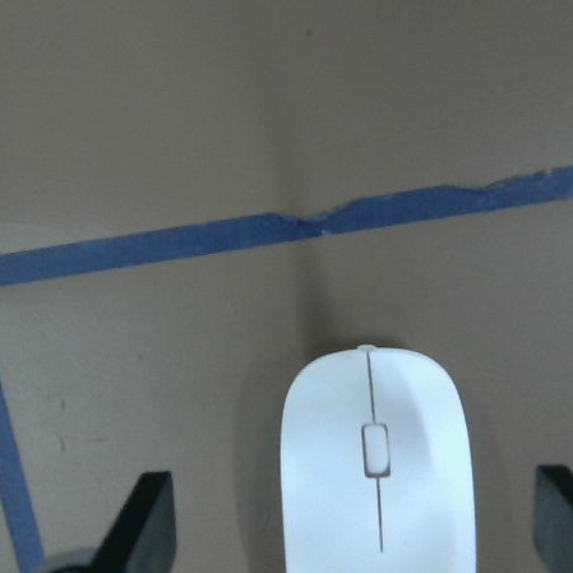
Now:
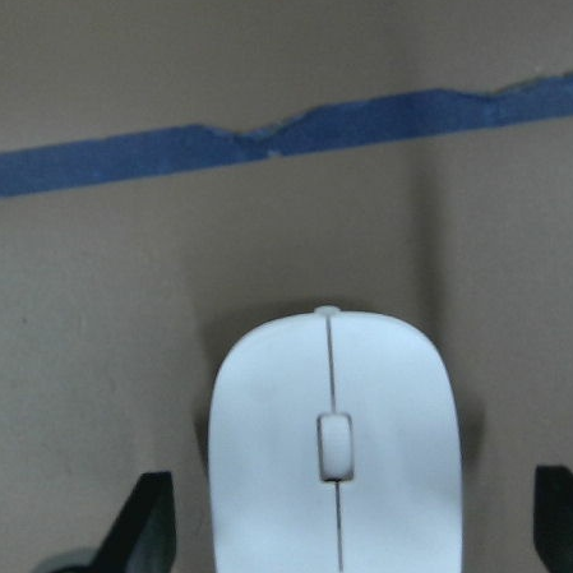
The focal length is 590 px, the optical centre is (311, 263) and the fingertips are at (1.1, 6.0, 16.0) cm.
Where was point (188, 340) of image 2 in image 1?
[261, 371]
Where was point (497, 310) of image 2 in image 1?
[495, 346]
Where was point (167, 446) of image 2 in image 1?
[245, 453]
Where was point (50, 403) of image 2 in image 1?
[155, 422]
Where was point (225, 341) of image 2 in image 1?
[291, 371]
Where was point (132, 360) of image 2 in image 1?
[219, 387]
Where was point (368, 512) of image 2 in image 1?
[401, 502]
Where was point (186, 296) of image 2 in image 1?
[261, 337]
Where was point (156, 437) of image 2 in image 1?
[236, 447]
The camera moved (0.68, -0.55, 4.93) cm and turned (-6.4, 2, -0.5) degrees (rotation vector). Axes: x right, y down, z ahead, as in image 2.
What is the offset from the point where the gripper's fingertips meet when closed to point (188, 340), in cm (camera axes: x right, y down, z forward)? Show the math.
Match in image 1: (261, 371)
Lens distortion: small
Corrected for the turn = (261, 371) rotated by (6.4, -2, 0.5) degrees = (240, 304)
Parallax in x = 240 - 188 = 52 px
Pixels from centre = 240 - 311 = -71 px
Depth = (focal length × move right - pixels from centre × move ahead) / parallax = (590 × 0.68 - (-71) × 4.93) / 52 = (401.2 - (-350.03)) / 52 = 751.23 / 52 = 14.4 cm
Right of the camera = (x - centre x) × depth / focal length = (188 - 311) × 14.4 / 590 = -3.0 cm
Down from the camera = (y - centre y) × depth / focal length = (340 - 263) × 14.4 / 590 = 1.9 cm
Offset = (right, down, depth) - fingertips = (-3.0, 1.9, 14.4) - (1.1, 6.0, 16.0) = (-4.1, -4.1, -1.6) cm
Between the fingers? no
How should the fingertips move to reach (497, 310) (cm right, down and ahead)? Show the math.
Match in image 1: (495, 346)
Lens distortion: small
Corrected for the turn = (495, 346) rotated by (6.4, -2, 0.5) degrees = (471, 281)
Parallax in y = 281 - 310 = -29 px
Pixels from centre = 281 - 263 = 18 px
Depth = (focal length × move down - pixels from centre × move ahead) / parallax = (590 × (-0.55) - 18 × 4.93) / (-29) = (-324.5 - 88.74) / (-29) = -413.24 / (-29) = 14.2 cm
Right of the camera = (x - centre x) × depth / focal length = (497 - 311) × 14.2 / 590 = 4.5 cm
Down from the camera = (y - centre y) × depth / focal length = (310 - 263) × 14.2 / 590 = 1.1 cm
Offset = (right, down, depth) - fingertips = (4.5, 1.1, 14.2) - (1.1, 6.0, 16.0) = (3.4, -4.9, -1.8) cm
Between the fingers? no
